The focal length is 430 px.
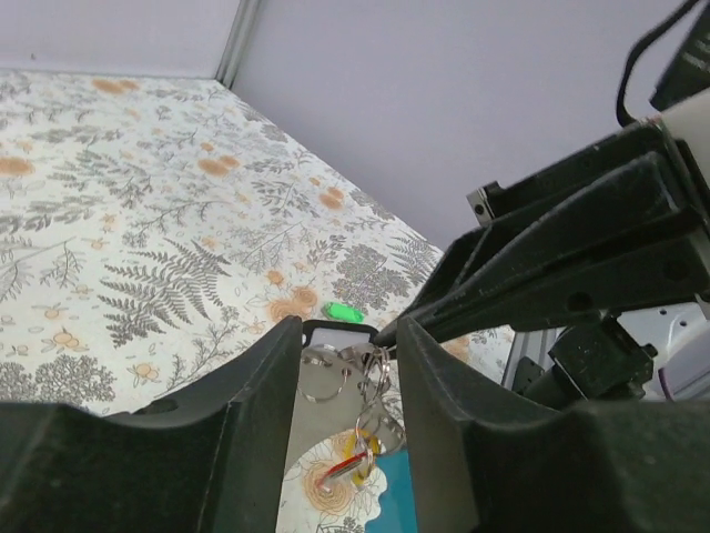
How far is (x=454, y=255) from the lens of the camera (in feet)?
0.715

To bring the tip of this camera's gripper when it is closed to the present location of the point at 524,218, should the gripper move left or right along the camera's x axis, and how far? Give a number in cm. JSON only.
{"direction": "right", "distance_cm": 7.9}

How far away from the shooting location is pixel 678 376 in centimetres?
71.0

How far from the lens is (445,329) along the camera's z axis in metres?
0.174

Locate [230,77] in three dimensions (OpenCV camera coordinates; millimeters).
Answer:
(-257, -392, 862)

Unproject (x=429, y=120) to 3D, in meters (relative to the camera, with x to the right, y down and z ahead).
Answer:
(0.123, -0.258, 0.733)

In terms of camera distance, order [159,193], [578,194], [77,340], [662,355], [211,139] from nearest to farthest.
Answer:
[578,194] < [77,340] < [662,355] < [159,193] < [211,139]

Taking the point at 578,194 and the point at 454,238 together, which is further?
the point at 454,238

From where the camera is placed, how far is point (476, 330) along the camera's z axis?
173 millimetres

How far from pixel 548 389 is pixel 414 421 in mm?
422

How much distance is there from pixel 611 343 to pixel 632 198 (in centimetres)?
32.5

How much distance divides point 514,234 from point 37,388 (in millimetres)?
303

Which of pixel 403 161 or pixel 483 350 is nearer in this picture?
pixel 483 350

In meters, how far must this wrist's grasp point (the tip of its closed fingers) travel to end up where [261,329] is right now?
0.275

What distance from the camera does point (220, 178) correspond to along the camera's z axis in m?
0.568

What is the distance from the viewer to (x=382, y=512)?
1.074 ft

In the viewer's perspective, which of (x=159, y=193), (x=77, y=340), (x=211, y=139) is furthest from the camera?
(x=211, y=139)

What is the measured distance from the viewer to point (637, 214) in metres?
0.146

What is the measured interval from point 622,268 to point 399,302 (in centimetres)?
40.7

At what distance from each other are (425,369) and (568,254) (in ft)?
0.306

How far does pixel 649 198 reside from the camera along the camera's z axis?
143 mm

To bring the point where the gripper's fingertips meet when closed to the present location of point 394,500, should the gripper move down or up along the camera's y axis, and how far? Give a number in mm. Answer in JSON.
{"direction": "down", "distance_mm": 162}

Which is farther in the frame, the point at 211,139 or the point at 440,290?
the point at 211,139

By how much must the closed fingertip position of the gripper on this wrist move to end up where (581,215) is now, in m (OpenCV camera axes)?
(0.086, -0.039, 0.007)

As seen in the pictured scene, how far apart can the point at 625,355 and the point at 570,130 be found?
1.276 feet

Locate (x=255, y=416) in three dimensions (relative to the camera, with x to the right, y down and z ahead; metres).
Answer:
(-0.019, 0.027, 0.081)

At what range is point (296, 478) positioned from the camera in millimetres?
315
